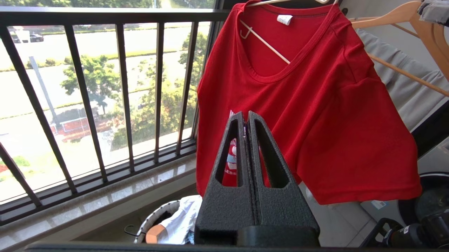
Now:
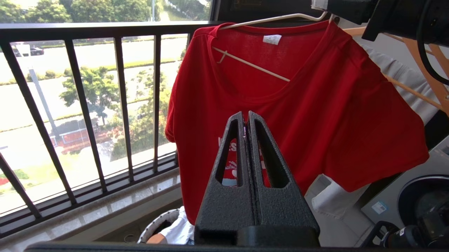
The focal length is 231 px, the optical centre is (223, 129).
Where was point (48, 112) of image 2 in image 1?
[48, 100]
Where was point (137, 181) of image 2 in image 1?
[138, 171]
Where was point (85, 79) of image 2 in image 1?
[86, 68]
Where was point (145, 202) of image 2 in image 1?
[145, 192]
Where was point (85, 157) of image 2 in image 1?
[85, 146]
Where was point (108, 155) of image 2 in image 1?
[109, 145]
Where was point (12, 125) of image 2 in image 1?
[12, 112]
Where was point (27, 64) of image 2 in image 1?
[25, 51]
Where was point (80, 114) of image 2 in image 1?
[81, 102]
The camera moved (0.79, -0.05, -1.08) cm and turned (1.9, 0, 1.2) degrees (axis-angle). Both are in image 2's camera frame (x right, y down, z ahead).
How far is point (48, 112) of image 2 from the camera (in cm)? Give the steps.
Match in image 1: (48, 100)
Lens distortion: small
With the camera's turn undone = (48, 100) rotated by (-1.9, 0, -1.2) degrees = (48, 111)
Shift in y = 111 - 112 = -1 px, too small to triangulate
Estimated depth ≈ 86.1 cm
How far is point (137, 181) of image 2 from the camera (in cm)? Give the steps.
Match in image 1: (138, 171)
Lens distortion: small
With the camera's turn undone = (138, 171) rotated by (-1.9, 0, -1.2) degrees = (138, 181)
Shift in x = 138 - 137 = 1 px, too small to triangulate
Estimated depth ≈ 132.0 cm
